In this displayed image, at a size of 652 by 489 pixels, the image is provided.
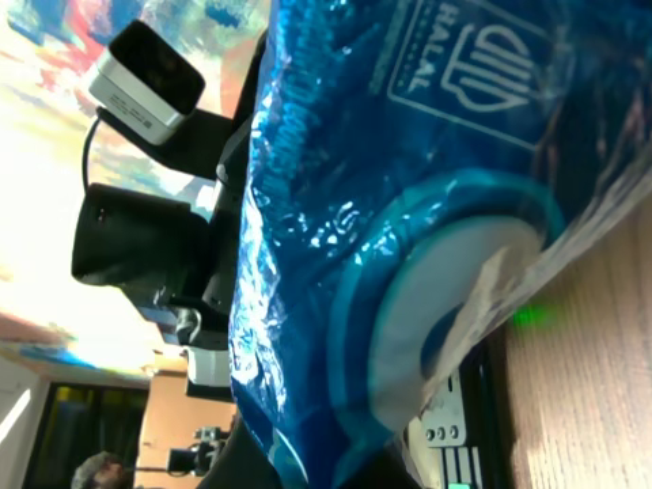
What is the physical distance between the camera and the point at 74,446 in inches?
155.27

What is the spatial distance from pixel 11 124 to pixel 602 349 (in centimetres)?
137.1

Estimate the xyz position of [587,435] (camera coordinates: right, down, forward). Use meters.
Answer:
(0.139, 0.102, 0.246)

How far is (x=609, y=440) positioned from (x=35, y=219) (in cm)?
179.5

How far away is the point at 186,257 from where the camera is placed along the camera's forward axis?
25.8 cm

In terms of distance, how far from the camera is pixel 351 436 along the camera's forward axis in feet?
0.209

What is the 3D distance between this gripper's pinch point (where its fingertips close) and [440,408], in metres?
0.295

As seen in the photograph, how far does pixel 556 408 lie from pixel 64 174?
143.1 cm

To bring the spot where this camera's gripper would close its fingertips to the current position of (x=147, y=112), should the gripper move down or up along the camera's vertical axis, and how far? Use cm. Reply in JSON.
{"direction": "up", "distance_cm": 9.4}

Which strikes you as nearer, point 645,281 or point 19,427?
point 645,281

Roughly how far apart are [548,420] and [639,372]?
71 millimetres

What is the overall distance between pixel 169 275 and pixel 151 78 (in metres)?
0.113

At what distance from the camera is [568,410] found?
26.1cm

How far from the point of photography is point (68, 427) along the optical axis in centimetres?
399.9

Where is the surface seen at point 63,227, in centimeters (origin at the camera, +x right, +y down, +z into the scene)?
(-98.9, -6.4, 158.0)

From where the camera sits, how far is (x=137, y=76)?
0.185m

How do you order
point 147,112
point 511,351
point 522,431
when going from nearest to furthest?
point 147,112 < point 522,431 < point 511,351

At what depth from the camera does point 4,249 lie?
1.762 m

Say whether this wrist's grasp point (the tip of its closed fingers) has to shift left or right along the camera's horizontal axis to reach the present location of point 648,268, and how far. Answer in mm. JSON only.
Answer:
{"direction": "right", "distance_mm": 163}

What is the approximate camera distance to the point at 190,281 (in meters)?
0.270

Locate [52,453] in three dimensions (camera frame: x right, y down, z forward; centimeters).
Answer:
(-256.3, 195.5, 391.4)

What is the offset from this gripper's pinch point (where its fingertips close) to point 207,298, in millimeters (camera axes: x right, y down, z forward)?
(-68, 0, 180)

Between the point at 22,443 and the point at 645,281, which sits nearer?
the point at 645,281

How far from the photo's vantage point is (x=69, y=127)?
1.115 metres

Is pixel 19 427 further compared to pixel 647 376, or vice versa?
pixel 19 427

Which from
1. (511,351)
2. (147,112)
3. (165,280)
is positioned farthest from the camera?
(511,351)
